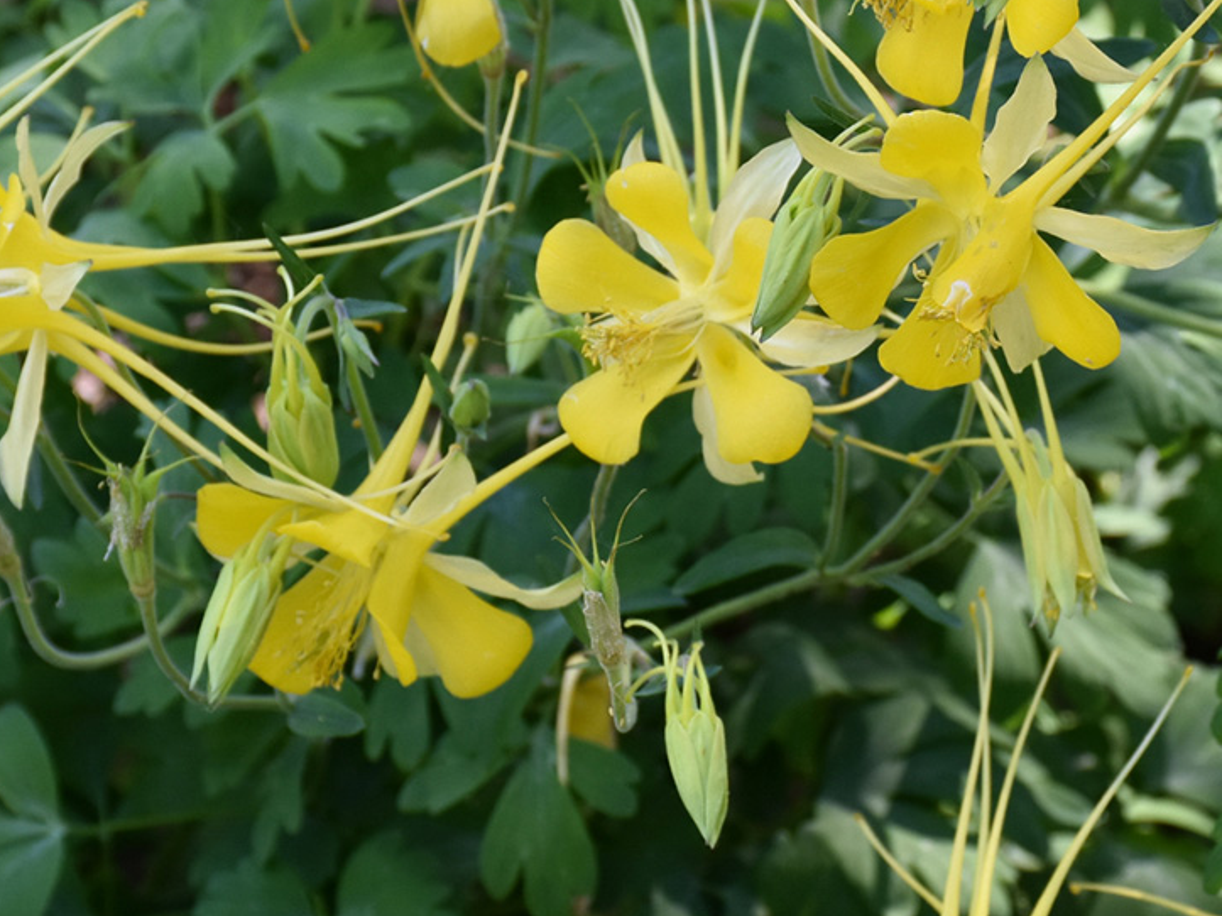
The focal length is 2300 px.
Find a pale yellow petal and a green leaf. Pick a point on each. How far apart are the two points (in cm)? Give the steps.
Pale yellow petal: at (872, 264), depth ≈ 26.6 cm
Green leaf: at (540, 845), depth ≈ 35.7 cm
Difference across the image ≈ 9.8 cm
Depth difference = 35.7 - 26.6 = 9.1 cm
Total distance = sqrt(difference across the image^2 + depth difference^2) = sqrt(9.8^2 + 9.1^2) = 13.4 cm
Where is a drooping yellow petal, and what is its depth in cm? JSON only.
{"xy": [455, 2], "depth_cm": 29.7}
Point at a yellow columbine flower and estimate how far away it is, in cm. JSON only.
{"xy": [384, 548], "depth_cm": 28.3}
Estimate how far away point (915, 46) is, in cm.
26.7
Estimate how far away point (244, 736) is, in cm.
38.3
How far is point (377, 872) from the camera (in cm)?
37.2
